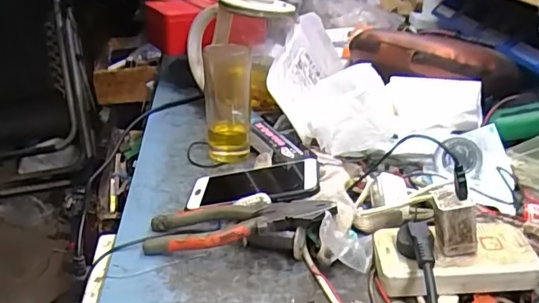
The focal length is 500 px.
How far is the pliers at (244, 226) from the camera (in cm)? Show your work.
Opposite edges: (144, 242), (336, 210)
Actual span across the view ~ 20.1 cm
Span in pixels = sqrt((336 - 144)**2 + (242 - 210)**2) = 195 px
Depth = focal length * actual span / span in pixels = 500 * 20.1 / 195 = 51.5 cm
